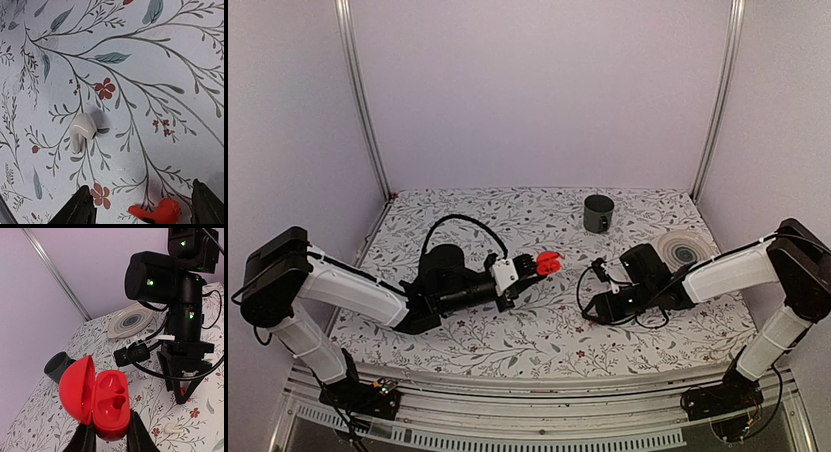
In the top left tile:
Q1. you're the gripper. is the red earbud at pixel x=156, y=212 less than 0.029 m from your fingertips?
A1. yep

